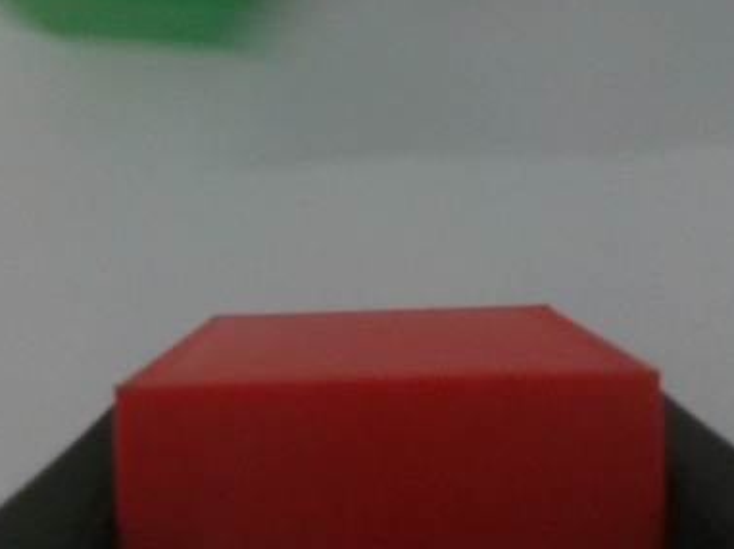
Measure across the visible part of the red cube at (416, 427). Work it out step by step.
Actual span ≈ 5.9 cm
Edges: (116, 427), (661, 427)
Apparent span = 661 - 116 = 545 px
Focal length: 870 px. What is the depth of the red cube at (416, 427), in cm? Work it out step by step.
Distance = focal length * actual span / apparent span = 870 * 5.9 / 545 = 9.4 cm
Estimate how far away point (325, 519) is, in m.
0.10
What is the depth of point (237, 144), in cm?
21.2
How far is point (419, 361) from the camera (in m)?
0.12
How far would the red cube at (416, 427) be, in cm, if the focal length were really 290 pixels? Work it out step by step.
Distance = focal length * actual span / apparent span = 290 * 5.9 / 545 = 3.1 cm
